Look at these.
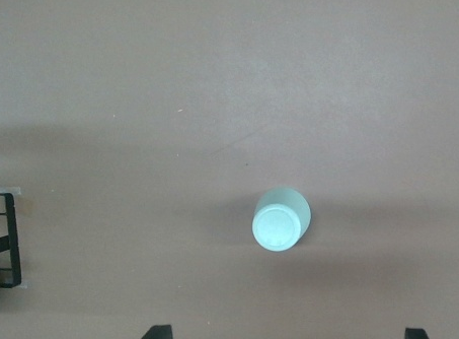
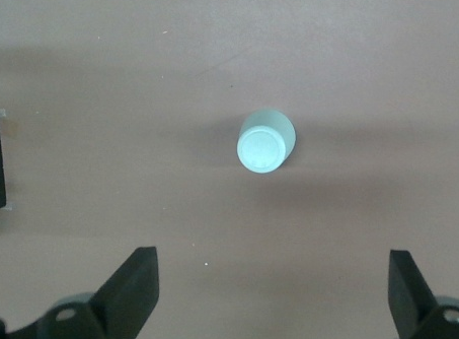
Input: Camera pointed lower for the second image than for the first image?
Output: yes
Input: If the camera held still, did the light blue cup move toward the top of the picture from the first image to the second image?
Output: yes
